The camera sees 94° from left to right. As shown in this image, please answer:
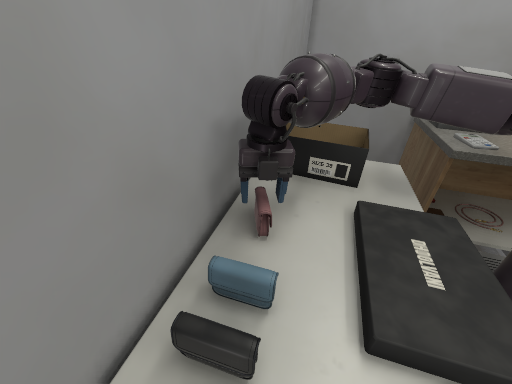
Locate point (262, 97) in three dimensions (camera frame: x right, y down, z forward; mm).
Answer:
(9, -135, 340)

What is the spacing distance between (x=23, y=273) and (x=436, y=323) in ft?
1.439

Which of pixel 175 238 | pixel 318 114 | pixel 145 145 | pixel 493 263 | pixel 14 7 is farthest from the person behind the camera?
pixel 493 263

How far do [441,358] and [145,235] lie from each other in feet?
1.242

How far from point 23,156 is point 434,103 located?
0.668 metres

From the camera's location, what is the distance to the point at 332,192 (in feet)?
2.096

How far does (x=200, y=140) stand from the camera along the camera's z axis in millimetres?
393

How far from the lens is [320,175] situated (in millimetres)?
685

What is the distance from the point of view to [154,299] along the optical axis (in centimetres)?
34.9

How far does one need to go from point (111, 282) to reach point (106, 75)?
210mm

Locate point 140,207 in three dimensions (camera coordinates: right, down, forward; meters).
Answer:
(-0.137, 0.018, 0.283)

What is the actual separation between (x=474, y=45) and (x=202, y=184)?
162.9 cm

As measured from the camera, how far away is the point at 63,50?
17.3 cm

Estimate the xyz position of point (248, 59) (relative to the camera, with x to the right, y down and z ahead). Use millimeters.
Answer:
(-17, -297, 535)

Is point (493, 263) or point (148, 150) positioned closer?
point (148, 150)

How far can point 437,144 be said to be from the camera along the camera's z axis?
1091 millimetres

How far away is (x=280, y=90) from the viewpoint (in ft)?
1.092

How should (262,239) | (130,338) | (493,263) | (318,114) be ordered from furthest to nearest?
(493,263)
(262,239)
(318,114)
(130,338)

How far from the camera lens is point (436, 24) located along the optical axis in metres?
1.224

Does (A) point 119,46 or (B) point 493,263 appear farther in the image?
(B) point 493,263

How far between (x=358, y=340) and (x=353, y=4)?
158.8 centimetres

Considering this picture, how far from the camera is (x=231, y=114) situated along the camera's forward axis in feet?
1.638

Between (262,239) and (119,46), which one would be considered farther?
(262,239)
